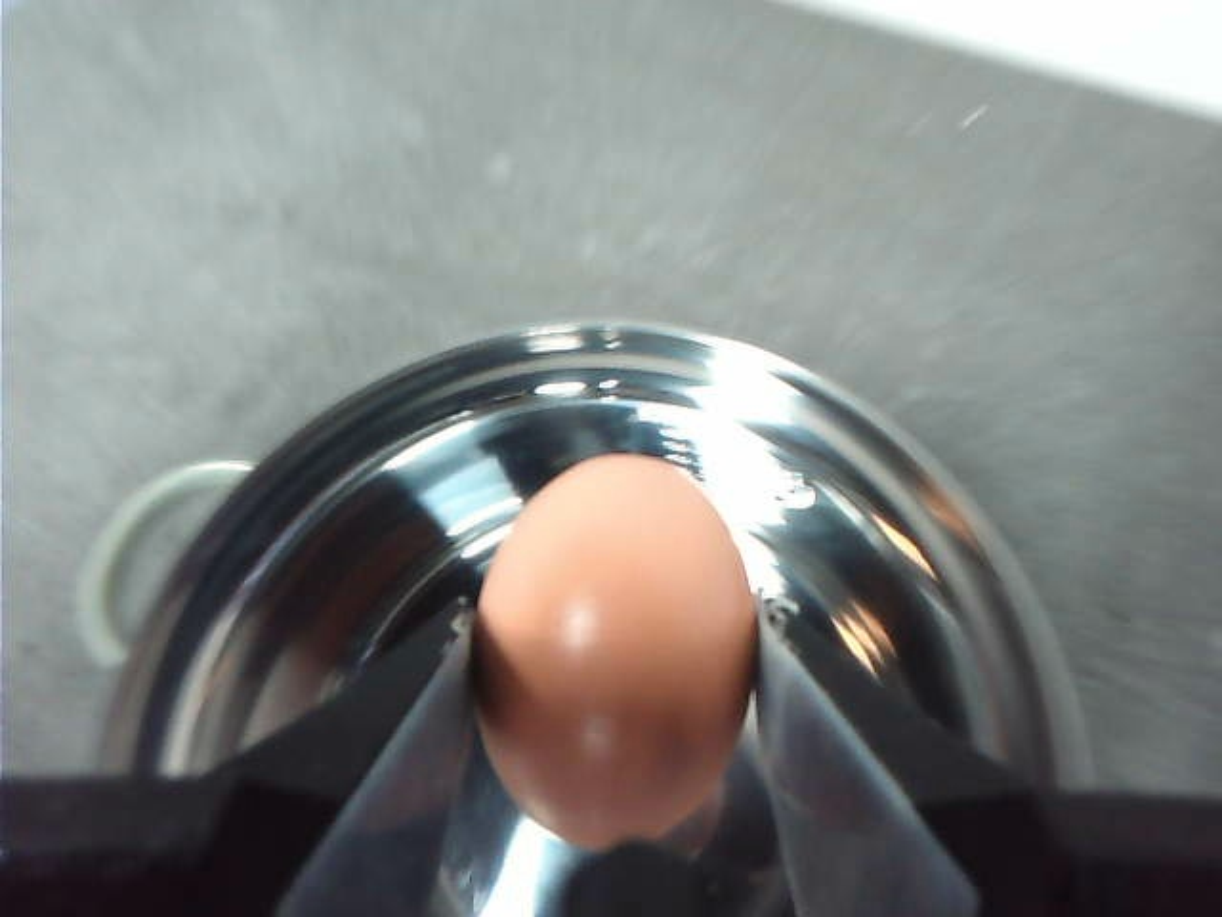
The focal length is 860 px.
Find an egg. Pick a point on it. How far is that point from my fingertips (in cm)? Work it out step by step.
Where the fingertips would meet: pixel (625, 621), depth ≈ 13.4 cm
Egg: pixel (613, 648), depth ≈ 10.9 cm
Forward = object depth - fingertip depth = 10.9 - 13.4 = -2.5 cm
Right of the fingertips ≈ -0.1 cm
Down from the fingertips ≈ -0.1 cm
Straight-line distance = sqrt(forward^2 + right^2 + down^2) = sqrt((-2.5)^2 + (-0.1)^2 + (-0.1)^2) = 2.5 cm
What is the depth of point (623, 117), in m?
0.493
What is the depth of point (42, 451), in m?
0.432
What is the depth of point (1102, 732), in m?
0.320
